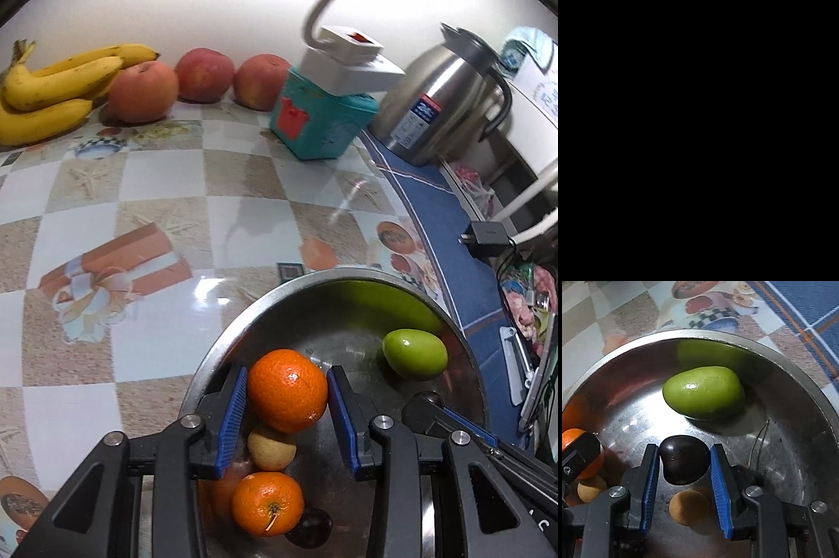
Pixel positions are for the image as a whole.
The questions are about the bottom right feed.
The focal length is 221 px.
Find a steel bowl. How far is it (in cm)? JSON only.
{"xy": [791, 404], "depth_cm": 13.7}
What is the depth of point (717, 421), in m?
0.160
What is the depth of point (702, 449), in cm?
11.9
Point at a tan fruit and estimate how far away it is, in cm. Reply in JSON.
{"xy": [689, 507], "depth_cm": 12.9}
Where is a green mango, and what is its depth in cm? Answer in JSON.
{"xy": [704, 392], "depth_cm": 13.9}
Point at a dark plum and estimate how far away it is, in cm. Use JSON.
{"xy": [684, 460], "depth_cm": 11.3}
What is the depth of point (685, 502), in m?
0.129
